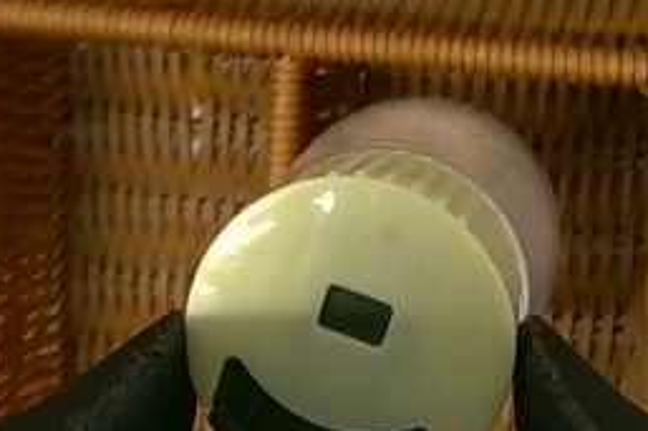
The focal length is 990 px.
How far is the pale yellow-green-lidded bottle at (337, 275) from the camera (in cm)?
13.6
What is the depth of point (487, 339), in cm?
13.4
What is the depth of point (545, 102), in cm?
26.9
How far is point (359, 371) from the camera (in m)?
0.14
